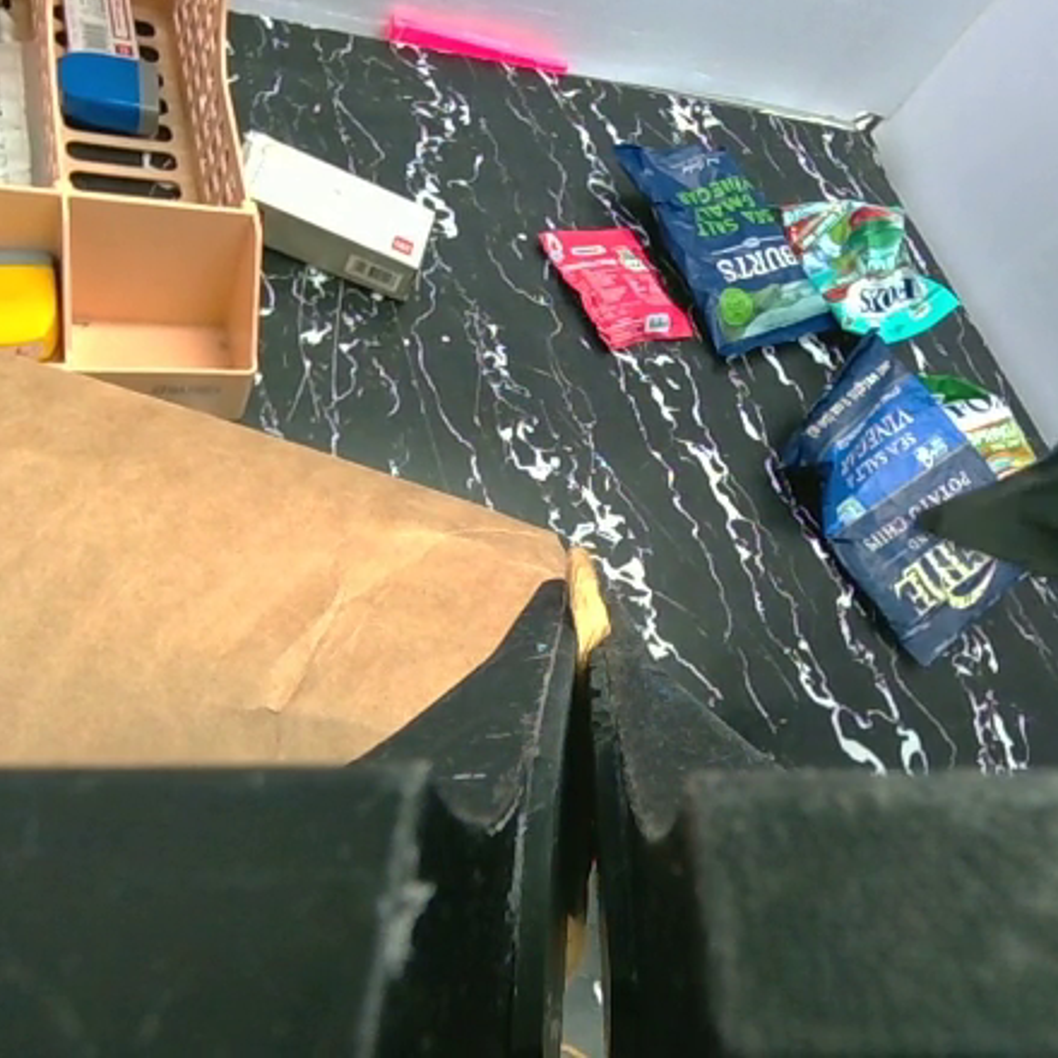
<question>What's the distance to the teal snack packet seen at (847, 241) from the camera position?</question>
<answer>Roughly 31.1 inches</answer>
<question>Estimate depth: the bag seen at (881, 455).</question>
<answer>Roughly 26.1 inches</answer>
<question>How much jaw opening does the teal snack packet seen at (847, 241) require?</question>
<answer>Roughly 3.2 inches</answer>
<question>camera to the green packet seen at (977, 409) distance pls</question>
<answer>Roughly 28.8 inches</answer>
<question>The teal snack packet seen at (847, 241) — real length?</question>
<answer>Roughly 5.4 inches</answer>
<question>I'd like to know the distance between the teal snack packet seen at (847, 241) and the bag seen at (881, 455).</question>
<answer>Roughly 8.9 inches</answer>
